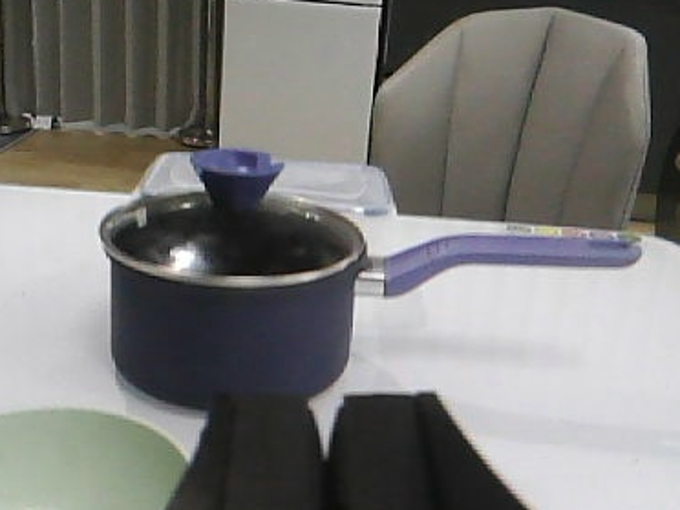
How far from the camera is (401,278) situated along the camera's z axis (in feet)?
1.939

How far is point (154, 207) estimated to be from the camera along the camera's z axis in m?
0.609

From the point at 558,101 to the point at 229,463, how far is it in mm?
1531

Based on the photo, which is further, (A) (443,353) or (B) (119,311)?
(A) (443,353)

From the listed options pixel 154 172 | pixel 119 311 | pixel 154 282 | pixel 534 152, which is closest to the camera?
pixel 154 282

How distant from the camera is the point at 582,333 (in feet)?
2.325

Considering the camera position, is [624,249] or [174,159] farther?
[174,159]

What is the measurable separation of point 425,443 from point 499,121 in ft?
5.099

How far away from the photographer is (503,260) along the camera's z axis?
1.920 ft

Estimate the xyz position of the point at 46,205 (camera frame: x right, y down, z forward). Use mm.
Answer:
(-290, -49, 881)

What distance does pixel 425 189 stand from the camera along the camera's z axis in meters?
1.658

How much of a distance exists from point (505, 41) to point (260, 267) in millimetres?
1167

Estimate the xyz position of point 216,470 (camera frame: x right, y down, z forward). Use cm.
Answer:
(-1.4, 2.4, 10.0)

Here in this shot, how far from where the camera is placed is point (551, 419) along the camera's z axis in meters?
0.583

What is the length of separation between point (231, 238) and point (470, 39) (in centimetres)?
114.3

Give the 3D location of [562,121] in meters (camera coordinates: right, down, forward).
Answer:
(0.379, -0.229, 1.548)

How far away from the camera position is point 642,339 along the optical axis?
2.334ft

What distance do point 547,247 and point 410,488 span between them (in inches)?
19.77

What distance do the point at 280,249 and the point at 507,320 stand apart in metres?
0.230

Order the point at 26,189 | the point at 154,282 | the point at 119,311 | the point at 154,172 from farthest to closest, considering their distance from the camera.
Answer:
1. the point at 26,189
2. the point at 154,172
3. the point at 119,311
4. the point at 154,282

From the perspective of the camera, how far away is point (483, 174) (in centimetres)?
164.7

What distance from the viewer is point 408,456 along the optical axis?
4.19 inches

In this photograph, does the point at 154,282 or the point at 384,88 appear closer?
the point at 154,282
